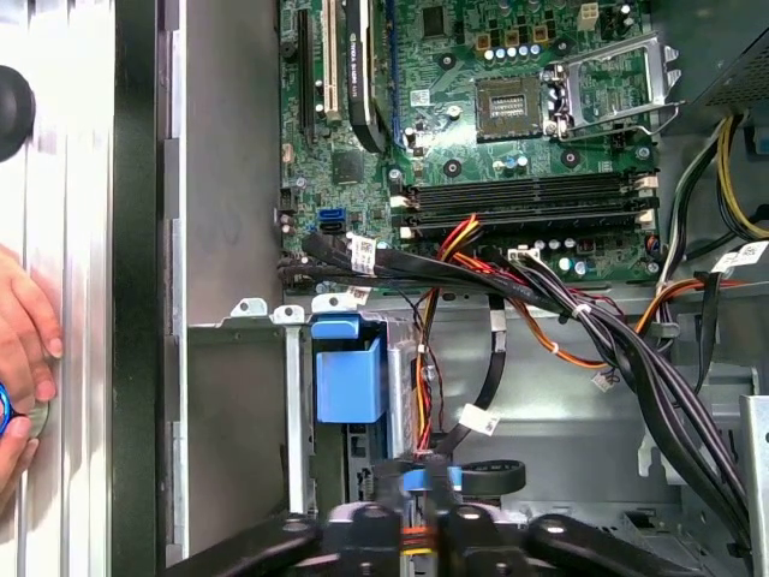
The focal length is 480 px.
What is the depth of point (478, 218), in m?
0.30
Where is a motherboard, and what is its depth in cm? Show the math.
Location: (430, 113)
Edge pixels: (281, 137), (652, 141)
Apparent size = sqrt((652 - 281)**2 + (141 - 137)**2) = 371 px
True size ~ 24.3 cm
Distance from the camera = focal length * true size / apparent size = 480 * 24.3 / 371 = 31.4 cm
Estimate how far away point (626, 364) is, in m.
0.22
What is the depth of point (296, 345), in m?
0.18
